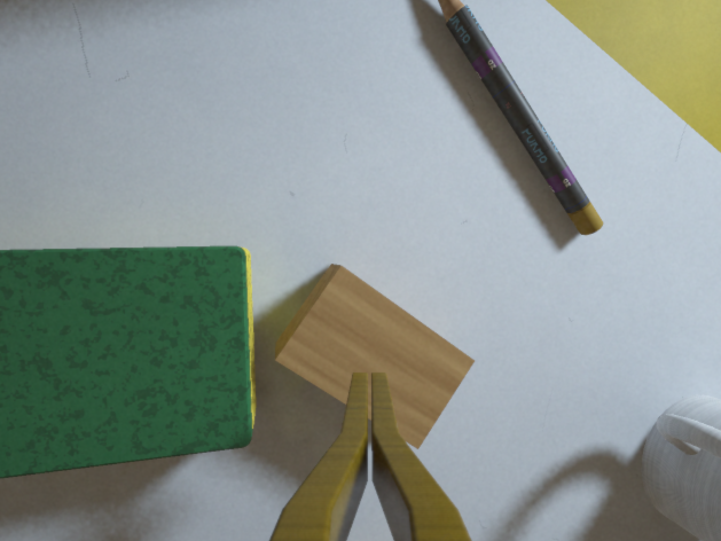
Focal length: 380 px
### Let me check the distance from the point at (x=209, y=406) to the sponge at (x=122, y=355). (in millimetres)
31

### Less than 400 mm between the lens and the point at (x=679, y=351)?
Yep.

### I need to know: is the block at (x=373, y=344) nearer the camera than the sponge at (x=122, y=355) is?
Nope.

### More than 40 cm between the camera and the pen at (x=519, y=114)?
Nope.

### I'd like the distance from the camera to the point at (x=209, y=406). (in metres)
0.126

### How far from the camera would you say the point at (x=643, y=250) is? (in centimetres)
19.9

